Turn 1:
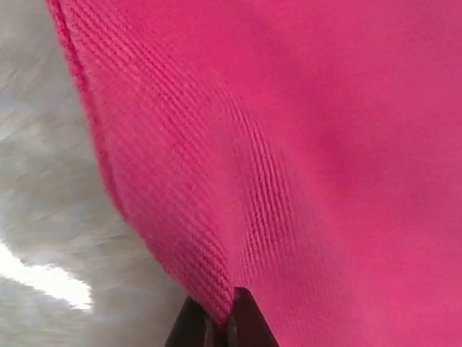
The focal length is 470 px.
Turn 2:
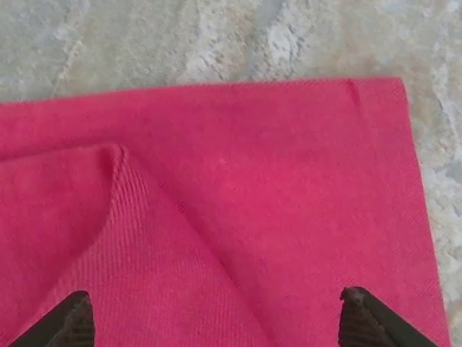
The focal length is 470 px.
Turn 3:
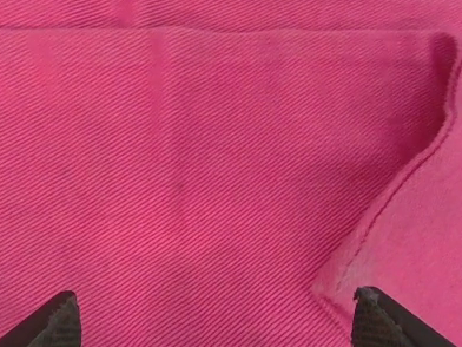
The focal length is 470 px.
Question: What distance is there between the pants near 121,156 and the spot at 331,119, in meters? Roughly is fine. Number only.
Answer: 0.08

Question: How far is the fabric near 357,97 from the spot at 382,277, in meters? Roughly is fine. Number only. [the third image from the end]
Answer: 0.06

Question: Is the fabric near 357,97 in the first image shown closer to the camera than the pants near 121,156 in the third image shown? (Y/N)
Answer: Y

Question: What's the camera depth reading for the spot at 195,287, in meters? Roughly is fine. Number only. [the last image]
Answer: 0.16

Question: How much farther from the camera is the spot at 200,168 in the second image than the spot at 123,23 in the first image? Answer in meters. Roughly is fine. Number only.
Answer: 0.07

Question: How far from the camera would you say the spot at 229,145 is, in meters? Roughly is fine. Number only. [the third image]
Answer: 0.17

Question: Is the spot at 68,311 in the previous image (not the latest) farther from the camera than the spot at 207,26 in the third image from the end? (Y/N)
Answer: N

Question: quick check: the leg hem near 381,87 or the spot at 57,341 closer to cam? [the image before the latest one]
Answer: spot at 57,341

